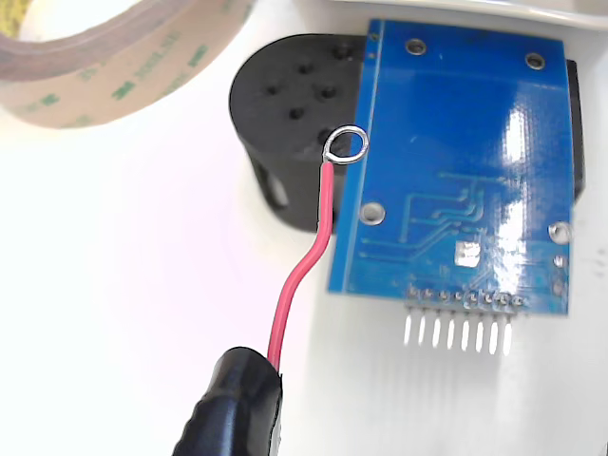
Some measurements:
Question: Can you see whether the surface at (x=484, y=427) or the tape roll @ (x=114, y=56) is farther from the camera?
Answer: tape roll @ (x=114, y=56)

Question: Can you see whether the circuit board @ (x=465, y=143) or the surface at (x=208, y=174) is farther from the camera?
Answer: surface at (x=208, y=174)

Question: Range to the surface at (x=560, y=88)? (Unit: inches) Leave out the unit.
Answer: 9.7

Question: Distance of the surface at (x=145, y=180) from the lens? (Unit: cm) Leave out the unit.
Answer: 34.4

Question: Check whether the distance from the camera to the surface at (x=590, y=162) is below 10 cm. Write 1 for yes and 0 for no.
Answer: 0

